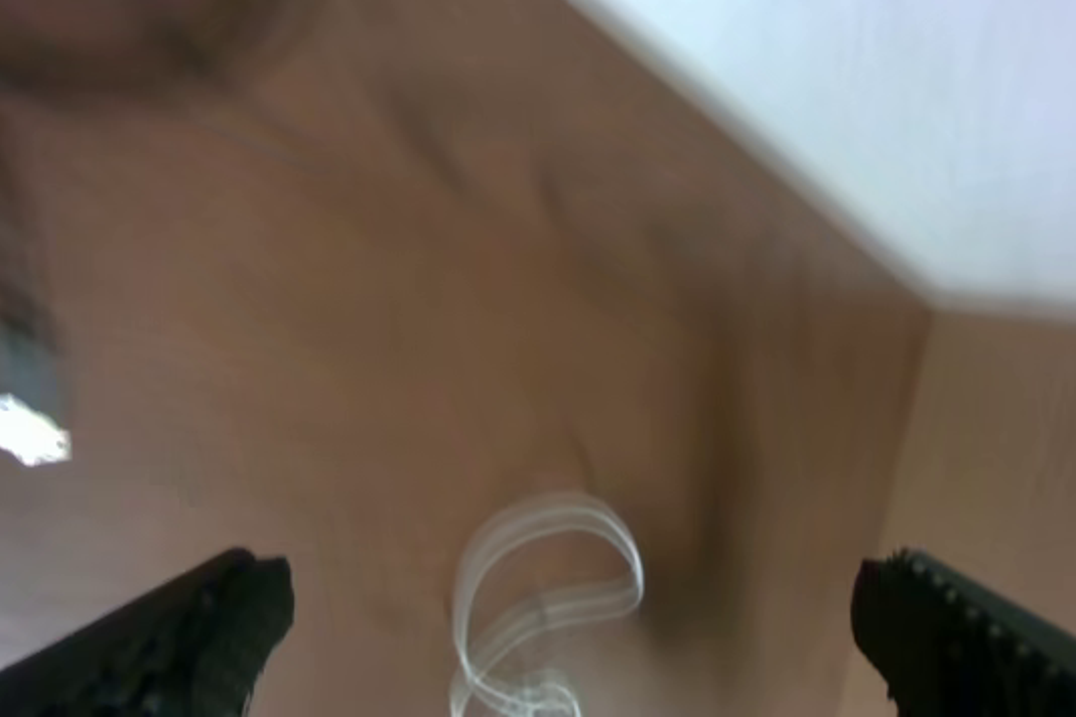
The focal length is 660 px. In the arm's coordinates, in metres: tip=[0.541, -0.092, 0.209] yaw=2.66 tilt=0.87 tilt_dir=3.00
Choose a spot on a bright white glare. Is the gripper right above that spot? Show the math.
Bright white glare: pixel (19, 432)
Spot straight below the gripper: (133, 365)
Offset right in the image ≈ -0.035 m
Offset up in the image ≈ -0.017 m
Image right, in the arm's axes = (cos(yaw), sin(yaw)) = (cos(2.66), sin(2.66)) = (-0.886, 0.463)
Image up, in the arm's axes = (-sin(yaw), cos(yaw)) = (-0.463, -0.886)
Move = offset right * image right + offset up * image up = -0.035 * (-0.886, 0.463) + (-0.017) * (-0.463, -0.886) = (0.039, -0.001) m
Goal = tip + move = (0.541, -0.092) + (0.039, -0.001) = (0.580, -0.093) m
Distance to move = sqrt(0.039^2 + (-0.001)^2) = 0.039 m
Lined up (within 0.02 m)? 0.039 >= 0.02, so no
